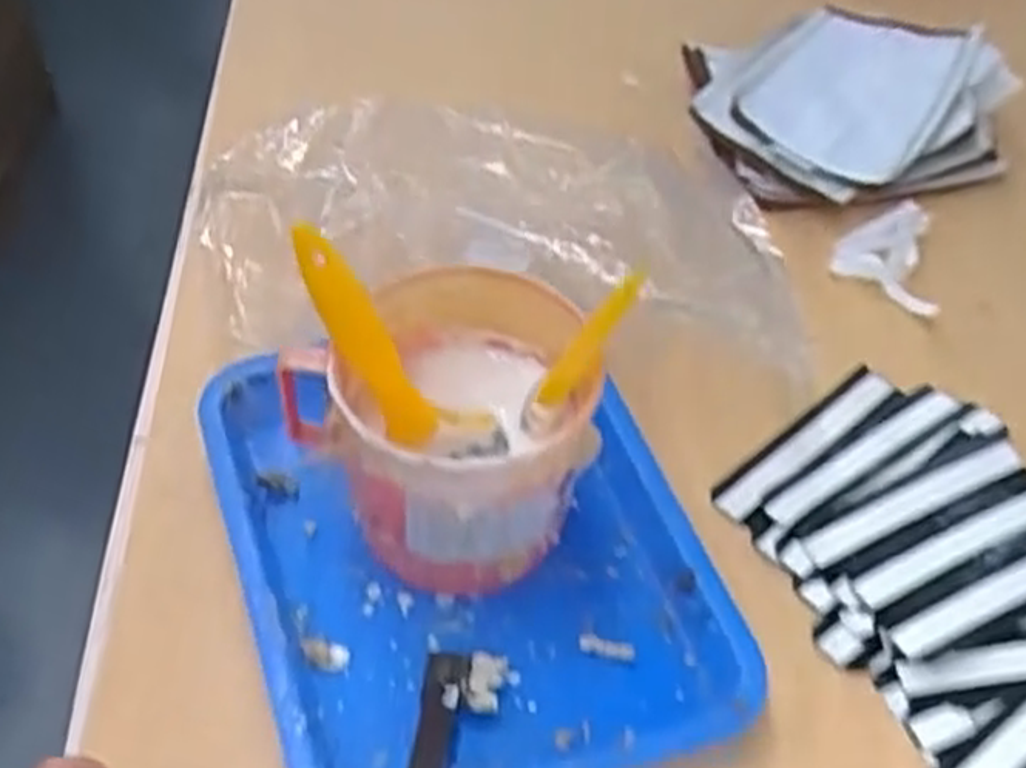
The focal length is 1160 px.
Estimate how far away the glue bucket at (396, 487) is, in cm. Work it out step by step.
Endpoints: (447, 266), (447, 595)
Real size: about 16.5 cm
Size in pixels = 595 - 266 = 329 px
Distance = focal length * real size / size in pixels = 1160 * 16.5 / 329 = 58.2 cm
